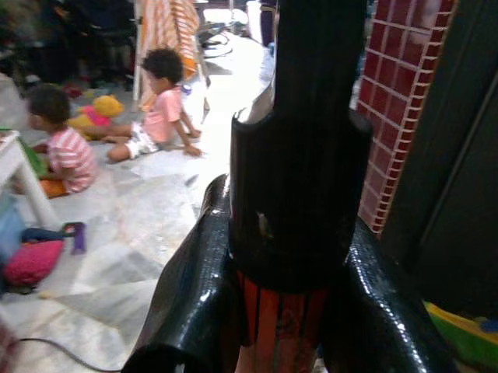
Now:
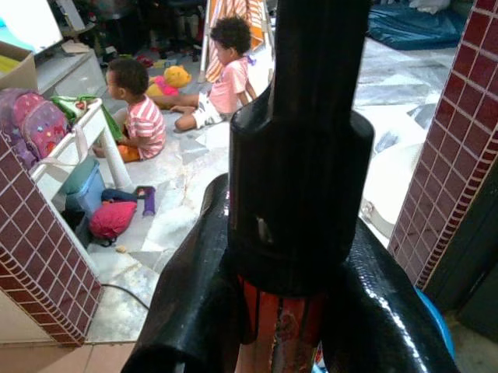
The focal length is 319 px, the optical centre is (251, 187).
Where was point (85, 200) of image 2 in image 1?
[0, 243]
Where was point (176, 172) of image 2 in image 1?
[109, 205]
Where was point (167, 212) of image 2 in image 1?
[100, 249]
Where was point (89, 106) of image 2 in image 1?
[3, 139]
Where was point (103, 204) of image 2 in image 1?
[22, 246]
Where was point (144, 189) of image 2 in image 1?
[73, 226]
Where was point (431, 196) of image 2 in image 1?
hidden
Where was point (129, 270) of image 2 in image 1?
[55, 317]
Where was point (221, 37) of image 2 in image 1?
[153, 67]
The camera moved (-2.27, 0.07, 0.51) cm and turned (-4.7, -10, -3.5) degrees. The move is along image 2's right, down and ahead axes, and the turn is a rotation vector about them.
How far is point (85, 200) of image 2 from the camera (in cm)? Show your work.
Same point in image 1: (0, 243)
Lens distortion: small
Corrected for the turn = (0, 243) rotated by (4.7, 10, 3.5) degrees = (80, 200)
Parallax in x = 80 - 85 = -5 px, too small to triangulate
Depth ≈ 109.7 cm
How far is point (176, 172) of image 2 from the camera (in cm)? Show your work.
Same point in image 1: (109, 205)
Lens distortion: small
Corrected for the turn = (109, 205) rotated by (4.7, 10, 3.5) degrees = (172, 172)
Parallax in x = 172 - 176 = -4 px, too small to triangulate
Depth ≈ 139.3 cm
